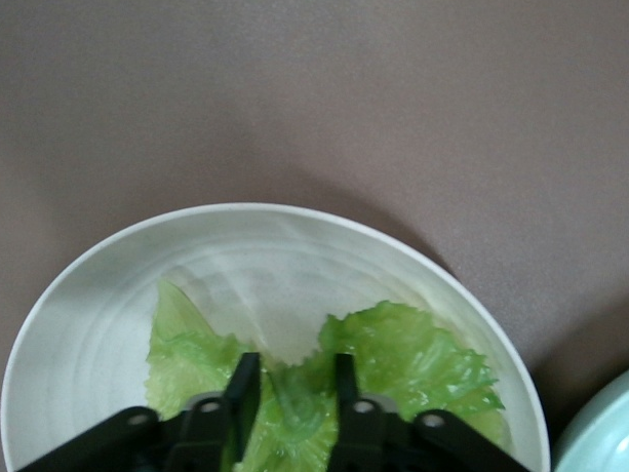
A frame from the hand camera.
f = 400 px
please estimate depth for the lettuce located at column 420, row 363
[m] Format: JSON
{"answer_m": 0.149}

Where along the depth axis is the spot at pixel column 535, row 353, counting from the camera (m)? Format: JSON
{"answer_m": 0.167}

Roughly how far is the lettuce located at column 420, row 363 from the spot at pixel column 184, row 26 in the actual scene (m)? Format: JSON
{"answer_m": 0.158}

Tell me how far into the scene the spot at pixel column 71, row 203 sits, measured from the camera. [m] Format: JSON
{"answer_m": 0.173}

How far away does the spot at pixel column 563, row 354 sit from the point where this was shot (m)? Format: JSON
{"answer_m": 0.165}

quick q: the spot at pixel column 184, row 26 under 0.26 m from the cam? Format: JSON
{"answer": true}

